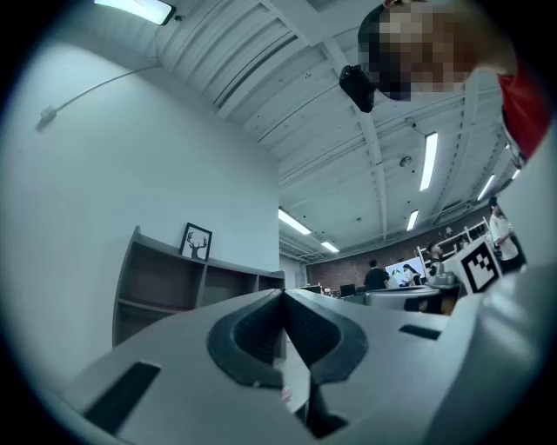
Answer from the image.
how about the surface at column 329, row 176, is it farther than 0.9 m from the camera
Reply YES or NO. YES
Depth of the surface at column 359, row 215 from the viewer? 2.99 m
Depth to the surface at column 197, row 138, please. 0.83 m
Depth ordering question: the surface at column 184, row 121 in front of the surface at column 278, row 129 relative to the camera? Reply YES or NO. YES
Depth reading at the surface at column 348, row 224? 3.33 m
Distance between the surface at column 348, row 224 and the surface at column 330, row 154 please 2.25 m
